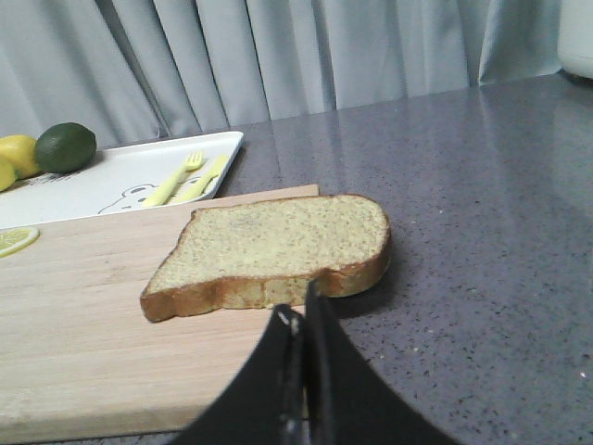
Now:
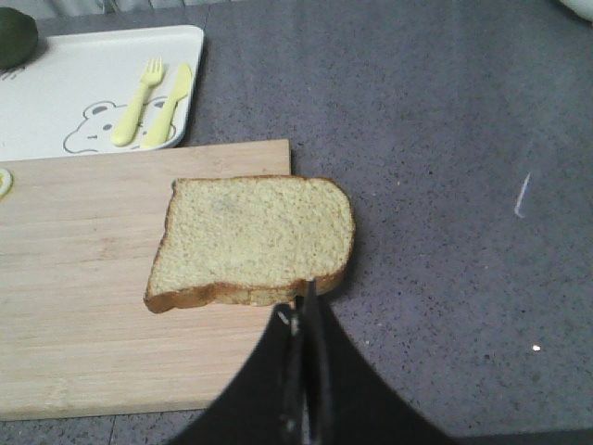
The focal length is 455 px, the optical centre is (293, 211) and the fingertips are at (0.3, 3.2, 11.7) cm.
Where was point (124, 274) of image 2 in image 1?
[127, 293]
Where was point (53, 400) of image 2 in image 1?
[9, 410]
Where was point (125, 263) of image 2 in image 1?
[131, 284]
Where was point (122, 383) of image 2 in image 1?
[97, 390]
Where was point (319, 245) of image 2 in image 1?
[347, 241]
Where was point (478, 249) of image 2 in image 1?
[548, 256]
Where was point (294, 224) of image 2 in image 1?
[318, 228]
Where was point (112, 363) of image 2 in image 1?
[91, 371]
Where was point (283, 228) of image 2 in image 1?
[306, 231]
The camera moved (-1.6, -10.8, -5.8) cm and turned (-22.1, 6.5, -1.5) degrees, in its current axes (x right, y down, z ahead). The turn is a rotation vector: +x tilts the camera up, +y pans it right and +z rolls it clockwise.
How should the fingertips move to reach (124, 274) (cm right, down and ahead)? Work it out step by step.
In image 1: (127, 293)
Lens distortion: small
Corrected for the turn = (127, 293) rotated by (22.1, -6.5, 1.5) degrees = (64, 109)
Parallax in y = 109 - 274 = -165 px
Pixels from centre = 109 - 211 = -102 px
Depth = (focal length × move down - pixels from centre × move ahead) / parallax = (455 × (-10.8) - (-102) × (-5.8)) / (-165) = (-4914 - 591.6) / (-165) = -5505.6 / (-165) = 33.4 cm
Right of the camera = (x - centre x) × depth / focal length = (124 - 293) × 33.4 / 455 = -12.4 cm
Down from the camera = (y - centre y) × depth / focal length = (274 - 211) × 33.4 / 455 = 4.6 cm
From the fingertips = (right, down, depth) - fingertips = (-12.4, 4.6, 33.4) - (0.3, 3.2, 11.7) = (-12.7, 1.4, 21.7) cm
Is that point where the fingertips would close? no
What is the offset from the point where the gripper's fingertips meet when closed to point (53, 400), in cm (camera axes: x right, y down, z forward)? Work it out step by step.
In image 1: (9, 410)
Lens distortion: small
Corrected for the turn = (9, 410) rotated by (22.1, -6.5, 1.5) degrees = (-42, 223)
Parallax in y = 223 - 400 = -177 px
Pixels from centre = 223 - 211 = 12 px
Depth = (focal length × move down - pixels from centre × move ahead) / parallax = (455 × (-10.8) - 12 × (-5.8)) / (-177) = (-4914 - (-69.6)) / (-177) = -4844.4 / (-177) = 27.4 cm
Right of the camera ≈ -14.4 cm
Down from the camera ≈ 11.2 cm
From the fingertips = (right, down, depth) - fingertips = (-14.4, 11.2, 27.4) - (0.3, 3.2, 11.7) = (-14.7, 8.0, 15.7) cm
Is that point where the fingertips would close? no
